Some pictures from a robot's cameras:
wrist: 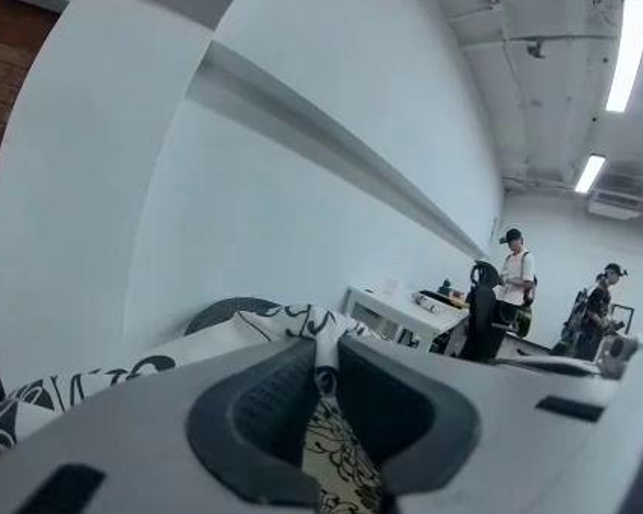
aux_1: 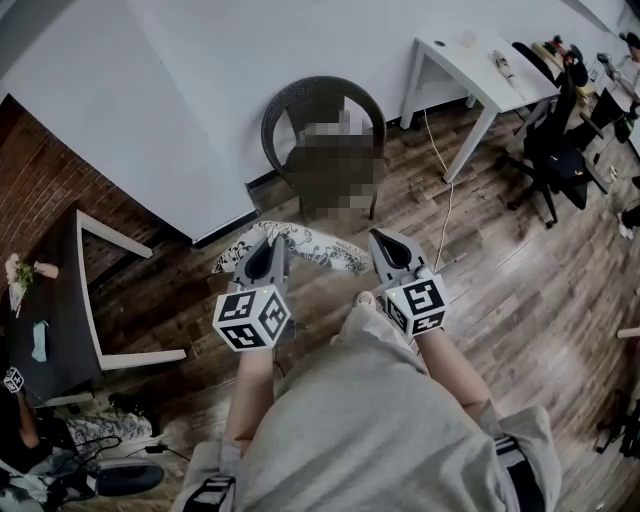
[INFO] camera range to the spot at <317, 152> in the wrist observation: 1.002 m
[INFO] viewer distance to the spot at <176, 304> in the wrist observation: 0.794 m
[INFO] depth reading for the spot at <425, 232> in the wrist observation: 1.998 m
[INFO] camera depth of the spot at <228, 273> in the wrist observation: 0.901 m
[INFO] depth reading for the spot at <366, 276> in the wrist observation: 1.536 m
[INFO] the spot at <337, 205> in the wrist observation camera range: 1.184 m
